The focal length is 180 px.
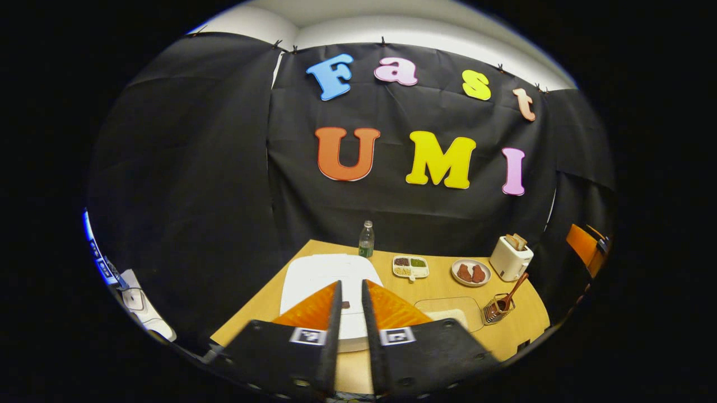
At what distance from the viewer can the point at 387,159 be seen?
847 millimetres

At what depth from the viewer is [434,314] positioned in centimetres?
41.5

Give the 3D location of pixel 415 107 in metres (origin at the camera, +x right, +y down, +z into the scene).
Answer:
(0.294, -0.552, 0.739)

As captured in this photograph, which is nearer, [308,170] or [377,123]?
[377,123]

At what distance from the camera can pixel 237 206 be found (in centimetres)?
73.0

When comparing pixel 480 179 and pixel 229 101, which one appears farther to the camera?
pixel 480 179

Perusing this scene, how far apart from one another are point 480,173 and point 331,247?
879 millimetres

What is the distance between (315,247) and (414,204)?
1.796 ft

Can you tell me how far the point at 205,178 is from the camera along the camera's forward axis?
0.550 m

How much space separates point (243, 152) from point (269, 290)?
0.706 m

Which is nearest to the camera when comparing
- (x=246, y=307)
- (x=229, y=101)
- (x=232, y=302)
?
(x=246, y=307)

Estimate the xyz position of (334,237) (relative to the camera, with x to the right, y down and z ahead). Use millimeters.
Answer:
(-131, 211, 987)

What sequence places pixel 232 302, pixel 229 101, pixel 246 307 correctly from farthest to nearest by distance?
pixel 232 302 → pixel 229 101 → pixel 246 307

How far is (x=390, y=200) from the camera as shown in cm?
89.4

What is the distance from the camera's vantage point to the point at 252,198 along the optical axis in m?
0.808

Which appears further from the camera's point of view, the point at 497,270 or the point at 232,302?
the point at 232,302

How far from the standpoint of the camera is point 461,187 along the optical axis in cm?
80.1

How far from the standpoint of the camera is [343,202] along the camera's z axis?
932 millimetres

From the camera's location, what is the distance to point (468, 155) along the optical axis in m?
0.742

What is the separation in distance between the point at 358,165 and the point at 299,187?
34.5 cm

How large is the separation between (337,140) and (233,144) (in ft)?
1.726

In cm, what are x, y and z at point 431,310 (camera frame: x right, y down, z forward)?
(23.5, 38.2, 43.6)

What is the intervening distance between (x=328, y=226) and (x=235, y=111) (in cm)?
86.2
